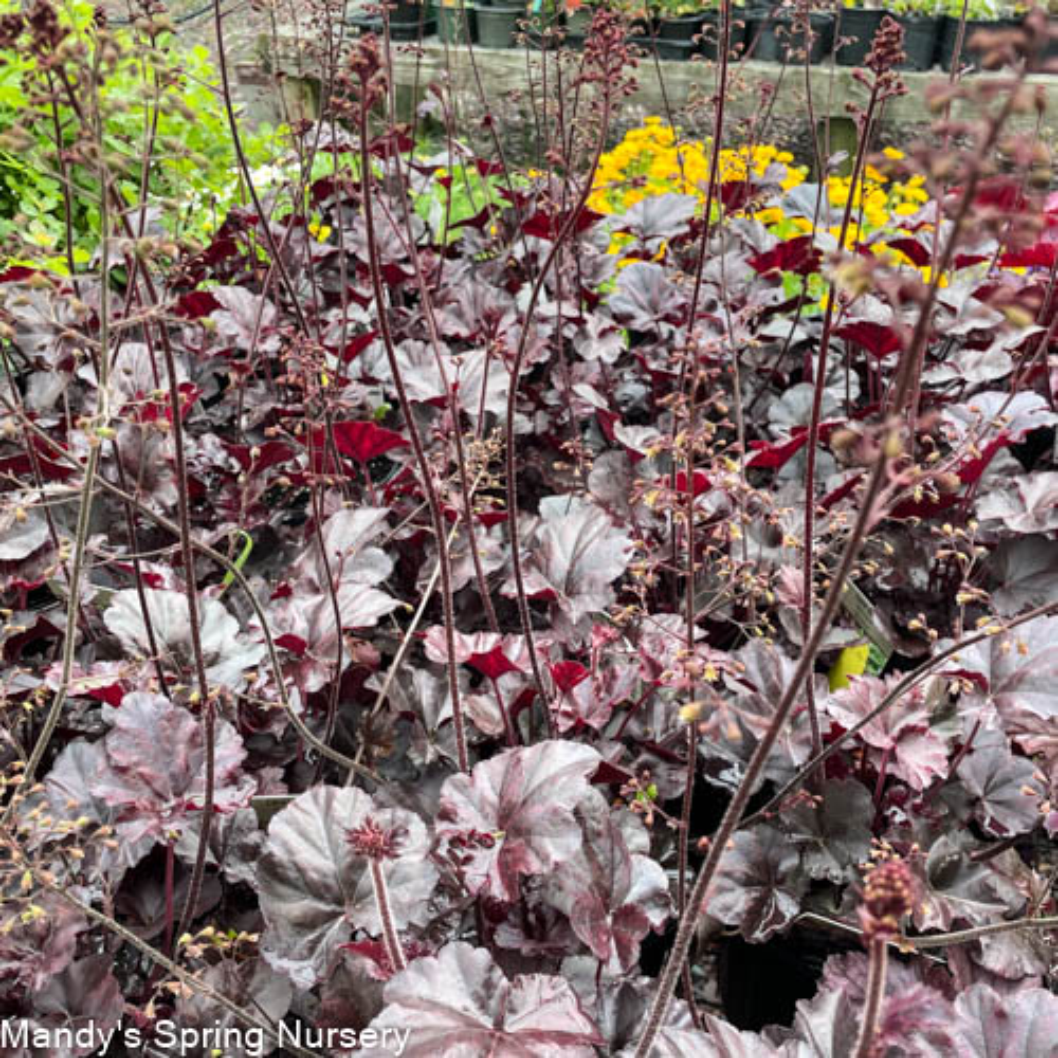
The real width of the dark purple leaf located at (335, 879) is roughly nine centimetres.
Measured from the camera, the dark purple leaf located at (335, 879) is eighty-five centimetres away.
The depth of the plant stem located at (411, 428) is seventy-eight centimetres.
